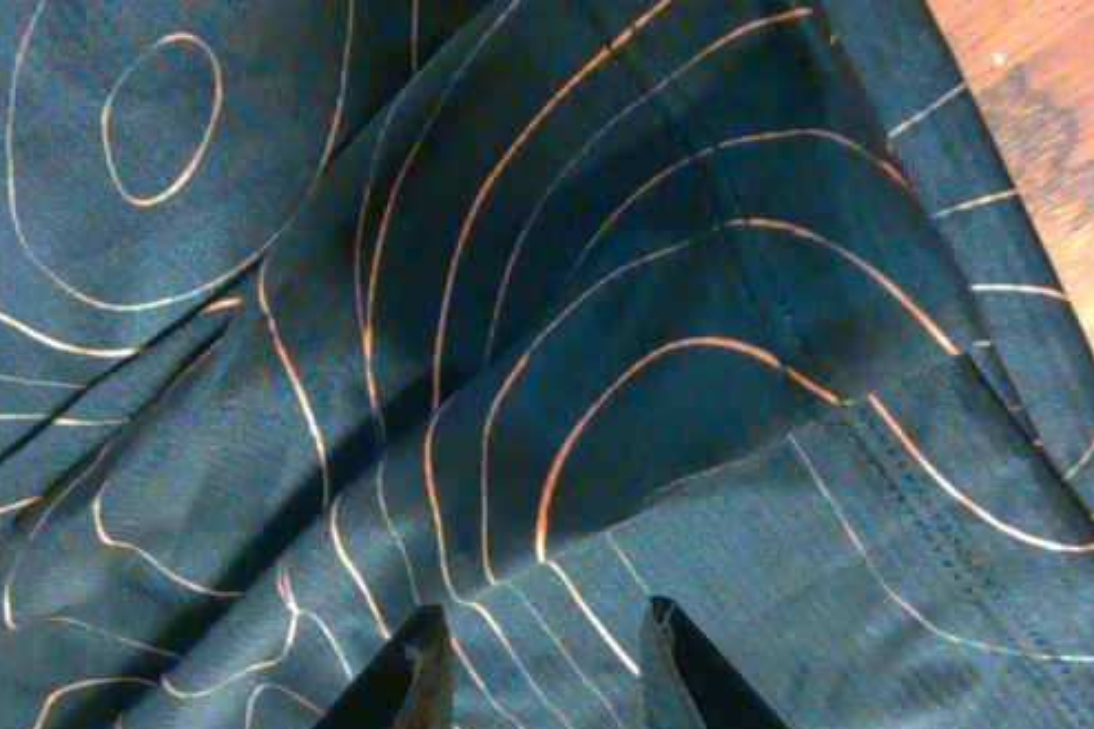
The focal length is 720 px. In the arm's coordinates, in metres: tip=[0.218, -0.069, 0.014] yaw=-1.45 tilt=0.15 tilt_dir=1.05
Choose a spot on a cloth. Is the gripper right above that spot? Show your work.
Cloth: at (519, 311)
Spot straight below the gripper: (561, 542)
Error right in the image ≈ -0.007 m
Error up in the image ≈ 0.040 m
Image right, in the arm's axes = (cos(yaw), sin(yaw)) = (cos(-1.45), sin(-1.45)) = (0.121, -0.993)
Image up, in the arm's axes = (-sin(yaw), cos(yaw)) = (0.993, 0.121)
Move = error right × image right + error up × image up = -0.007 × (0.121, -0.993) + 0.040 × (0.993, 0.121) = (0.039, 0.012) m
Target = tip + move = (0.218, -0.069) + (0.039, 0.012) = (0.257, -0.057) m
Distance to move = √(0.039² + 0.012²) = 0.041 m
Lined up (within 0.02 m)? 0.041 ≥ 0.02, so no
